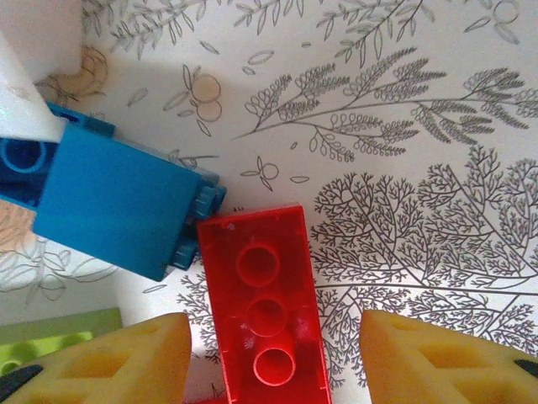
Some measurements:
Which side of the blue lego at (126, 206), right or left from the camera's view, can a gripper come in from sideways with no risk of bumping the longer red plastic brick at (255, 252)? left
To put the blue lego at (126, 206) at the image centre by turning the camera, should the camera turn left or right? left
